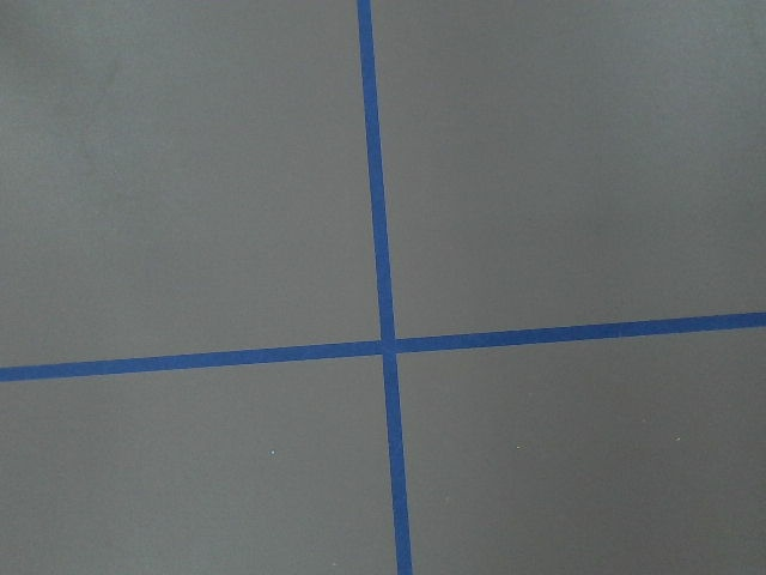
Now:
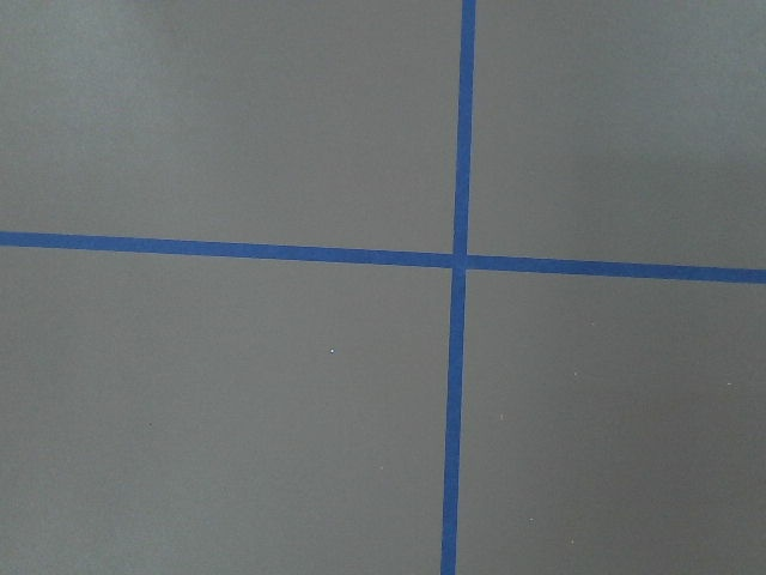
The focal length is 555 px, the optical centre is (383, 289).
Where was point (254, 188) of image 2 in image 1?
[180, 299]
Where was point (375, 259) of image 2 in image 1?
[305, 354]
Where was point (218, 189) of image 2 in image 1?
[146, 305]
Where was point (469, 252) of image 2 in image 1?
[397, 336]
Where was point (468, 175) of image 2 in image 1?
[387, 259]
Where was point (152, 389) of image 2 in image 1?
[105, 508]
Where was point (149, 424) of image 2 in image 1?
[105, 543]
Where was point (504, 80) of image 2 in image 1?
[412, 160]
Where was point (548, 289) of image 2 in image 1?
[481, 364]
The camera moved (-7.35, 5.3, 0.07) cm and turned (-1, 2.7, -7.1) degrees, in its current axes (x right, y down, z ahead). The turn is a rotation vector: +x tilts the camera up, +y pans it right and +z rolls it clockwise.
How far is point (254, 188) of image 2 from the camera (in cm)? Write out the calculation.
Match in image 1: (180, 299)
Lens distortion: small
Without the rotation = (180, 299) rotated by (1, -2.7, 7.1) degrees = (151, 262)
Parallax in x = 151 - 254 = -103 px
Pixels from centre = 151 - 383 = -232 px
Depth = (focal length * move right - pixels from centre * move ahead) / parallax = (555 * (-7.35) - (-232) * 0.07) / (-103) = (-4079.25 - (-16.24)) / (-103) = -4063.01 / (-103) = 39.4 cm
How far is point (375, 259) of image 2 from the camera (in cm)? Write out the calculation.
Match in image 1: (305, 354)
Lens distortion: small
Without the rotation = (305, 354) rotated by (1, -2.7, 7.1) degrees = (271, 333)
Parallax in x = 271 - 375 = -104 px
Pixels from centre = 271 - 383 = -112 px
Depth = (focal length * move right - pixels from centre * move ahead) / parallax = (555 * (-7.35) - (-112) * 0.07) / (-104) = (-4079.25 - (-7.84)) / (-104) = -4071.41 / (-104) = 39.1 cm
